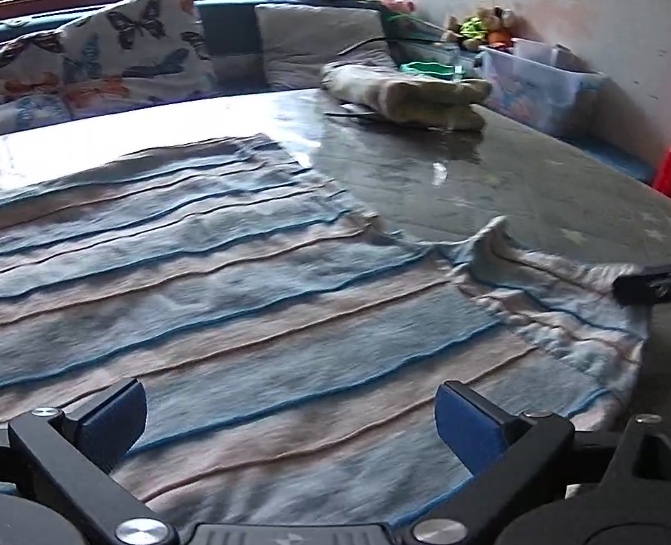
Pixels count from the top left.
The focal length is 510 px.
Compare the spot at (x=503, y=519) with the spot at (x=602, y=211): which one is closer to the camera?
The spot at (x=503, y=519)
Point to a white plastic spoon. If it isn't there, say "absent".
absent
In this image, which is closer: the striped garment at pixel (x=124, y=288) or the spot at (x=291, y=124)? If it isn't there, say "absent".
The striped garment at pixel (x=124, y=288)
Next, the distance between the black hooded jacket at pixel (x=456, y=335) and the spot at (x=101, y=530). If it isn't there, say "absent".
absent
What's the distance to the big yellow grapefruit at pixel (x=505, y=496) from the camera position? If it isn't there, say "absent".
absent
